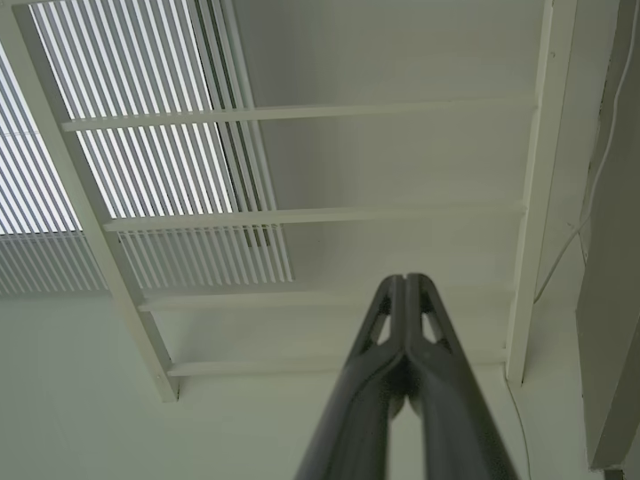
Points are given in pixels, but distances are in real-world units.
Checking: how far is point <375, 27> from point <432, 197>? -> 39.3 cm
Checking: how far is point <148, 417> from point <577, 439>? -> 103.3 cm
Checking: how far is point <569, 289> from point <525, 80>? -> 50.3 cm
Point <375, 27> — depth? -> 87.3 cm
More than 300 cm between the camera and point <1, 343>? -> no
